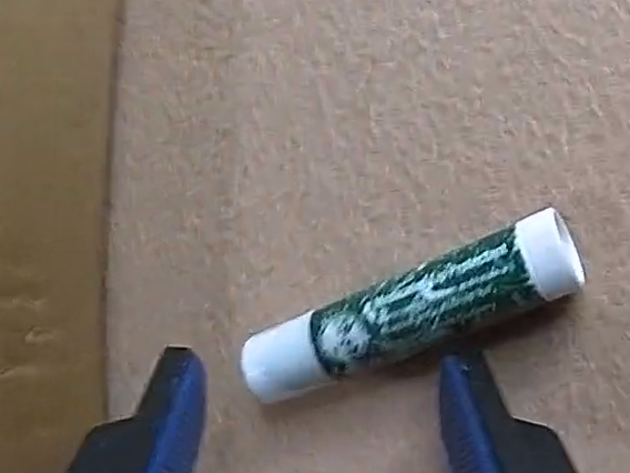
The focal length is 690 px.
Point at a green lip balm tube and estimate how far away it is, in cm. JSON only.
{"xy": [522, 268], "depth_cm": 11.2}
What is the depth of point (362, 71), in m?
0.15
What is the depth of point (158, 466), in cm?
8.6
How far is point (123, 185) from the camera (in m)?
0.18
